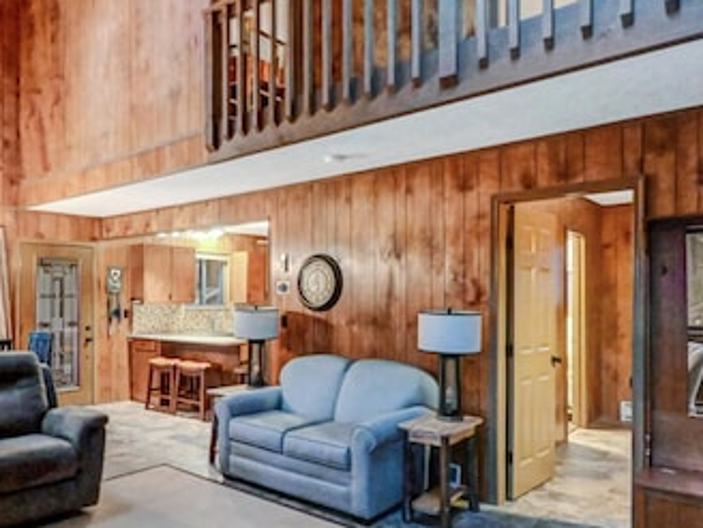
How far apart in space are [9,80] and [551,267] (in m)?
6.27

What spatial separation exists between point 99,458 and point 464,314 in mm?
2523

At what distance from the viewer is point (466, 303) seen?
4261 mm

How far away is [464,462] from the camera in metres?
4.15

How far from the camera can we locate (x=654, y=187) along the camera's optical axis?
3604 millimetres

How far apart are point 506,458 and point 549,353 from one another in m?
1.05

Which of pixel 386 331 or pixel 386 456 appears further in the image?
pixel 386 331

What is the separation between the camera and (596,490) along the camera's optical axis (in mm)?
4466

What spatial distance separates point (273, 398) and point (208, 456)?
0.85 meters

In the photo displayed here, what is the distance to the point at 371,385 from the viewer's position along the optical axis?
4.35 metres

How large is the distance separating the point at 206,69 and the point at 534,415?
3.54 metres

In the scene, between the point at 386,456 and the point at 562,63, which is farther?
the point at 386,456

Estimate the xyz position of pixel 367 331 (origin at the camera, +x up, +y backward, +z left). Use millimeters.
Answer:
(-557, -4762, -99)

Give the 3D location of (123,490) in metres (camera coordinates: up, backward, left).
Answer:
(-1.63, -3.94, 1.65)

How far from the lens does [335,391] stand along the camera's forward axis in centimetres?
452

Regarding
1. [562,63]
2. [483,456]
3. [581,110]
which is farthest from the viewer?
[483,456]

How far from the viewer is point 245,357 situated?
6694 millimetres

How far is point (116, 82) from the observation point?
5366 millimetres

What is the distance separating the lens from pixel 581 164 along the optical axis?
3.84 metres

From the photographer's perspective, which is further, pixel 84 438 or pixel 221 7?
pixel 221 7

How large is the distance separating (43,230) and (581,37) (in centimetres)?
617

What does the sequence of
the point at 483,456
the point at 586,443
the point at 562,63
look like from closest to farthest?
the point at 562,63, the point at 483,456, the point at 586,443

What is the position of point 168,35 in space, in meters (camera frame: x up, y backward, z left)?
(1.94, -4.95, 1.59)
